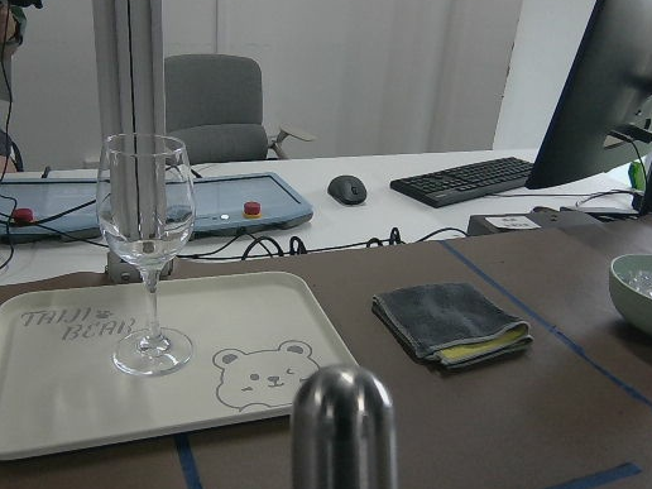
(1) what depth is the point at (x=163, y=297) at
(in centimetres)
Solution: about 61.7 centimetres
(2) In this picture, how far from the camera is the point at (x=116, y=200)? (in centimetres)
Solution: about 44.1 centimetres
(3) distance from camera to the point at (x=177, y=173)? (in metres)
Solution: about 0.446 metres
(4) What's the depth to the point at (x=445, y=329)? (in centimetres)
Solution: about 58.2 centimetres
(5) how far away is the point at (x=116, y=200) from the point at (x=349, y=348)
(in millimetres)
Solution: about 258 millimetres
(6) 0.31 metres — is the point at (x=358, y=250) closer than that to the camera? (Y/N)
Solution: N
